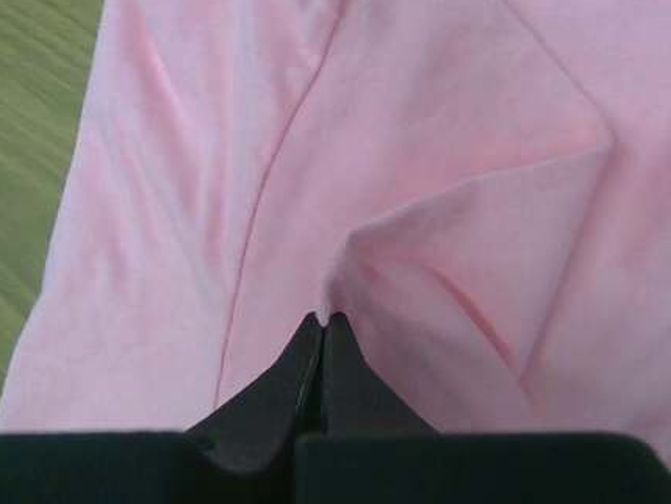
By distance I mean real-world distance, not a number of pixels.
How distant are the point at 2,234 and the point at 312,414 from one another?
0.659ft

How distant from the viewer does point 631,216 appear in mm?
157

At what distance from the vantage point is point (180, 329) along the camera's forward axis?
0.213 meters

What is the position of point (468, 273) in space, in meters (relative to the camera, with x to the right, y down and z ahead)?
(0.036, 0.006, 0.167)

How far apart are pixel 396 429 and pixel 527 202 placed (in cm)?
9.8

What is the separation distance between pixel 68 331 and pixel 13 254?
42mm

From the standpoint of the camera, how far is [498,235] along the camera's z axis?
164 mm

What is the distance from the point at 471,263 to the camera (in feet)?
0.547

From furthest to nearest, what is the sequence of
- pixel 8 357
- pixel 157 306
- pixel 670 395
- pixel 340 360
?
1. pixel 8 357
2. pixel 157 306
3. pixel 670 395
4. pixel 340 360

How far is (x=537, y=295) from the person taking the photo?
0.162 metres

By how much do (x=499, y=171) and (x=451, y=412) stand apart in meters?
0.068

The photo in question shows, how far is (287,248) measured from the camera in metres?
0.191

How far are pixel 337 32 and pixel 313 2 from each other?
1.1 centimetres

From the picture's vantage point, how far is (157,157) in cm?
21.2

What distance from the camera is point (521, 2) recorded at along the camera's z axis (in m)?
0.167

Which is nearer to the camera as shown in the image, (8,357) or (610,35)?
(610,35)

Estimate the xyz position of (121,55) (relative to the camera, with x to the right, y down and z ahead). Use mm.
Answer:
(-74, -68, 215)

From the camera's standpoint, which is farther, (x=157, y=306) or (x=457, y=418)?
(x=157, y=306)

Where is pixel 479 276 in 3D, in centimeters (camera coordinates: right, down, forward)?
(3.9, 0.6, 16.6)

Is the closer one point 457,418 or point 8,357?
point 457,418

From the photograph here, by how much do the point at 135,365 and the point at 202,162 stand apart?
0.076 metres

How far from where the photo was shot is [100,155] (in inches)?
8.64

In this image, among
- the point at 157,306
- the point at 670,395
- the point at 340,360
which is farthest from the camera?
the point at 157,306
